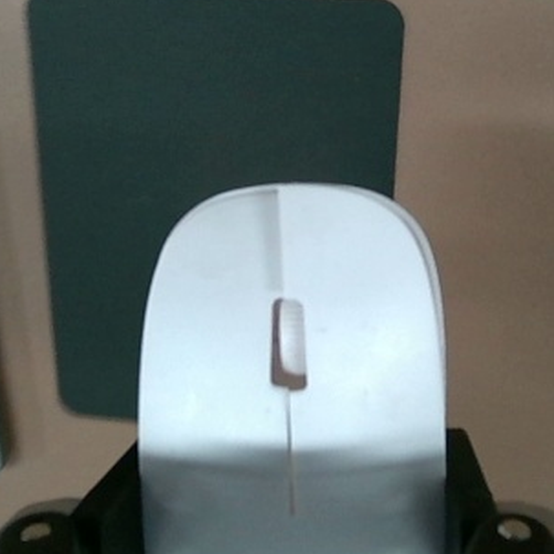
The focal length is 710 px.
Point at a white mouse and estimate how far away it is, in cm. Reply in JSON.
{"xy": [291, 383], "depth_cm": 13.5}
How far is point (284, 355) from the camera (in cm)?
13.5
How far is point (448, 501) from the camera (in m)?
0.133
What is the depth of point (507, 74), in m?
0.292
